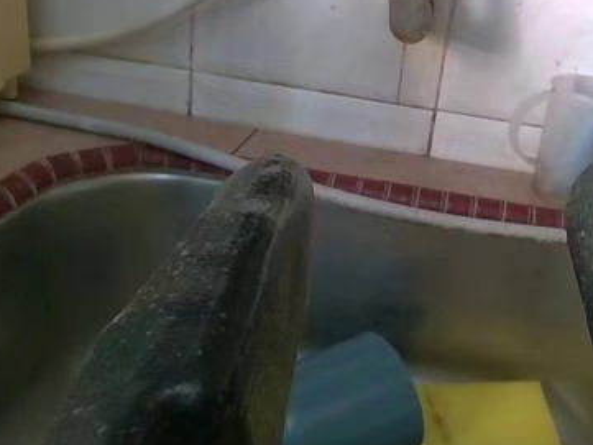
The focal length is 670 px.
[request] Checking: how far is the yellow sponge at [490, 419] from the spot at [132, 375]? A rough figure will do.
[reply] Roughly 41 cm.
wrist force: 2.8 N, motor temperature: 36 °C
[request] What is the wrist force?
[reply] 2.8 N
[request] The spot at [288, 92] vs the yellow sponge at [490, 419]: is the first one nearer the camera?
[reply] no
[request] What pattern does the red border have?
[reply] a row of small tiles with pale gaps
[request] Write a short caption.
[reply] A dark gripper reaches over a metal sink holding a blue cup and a yellow item.
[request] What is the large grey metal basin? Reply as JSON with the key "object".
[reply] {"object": "sink"}
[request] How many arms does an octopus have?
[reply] eight
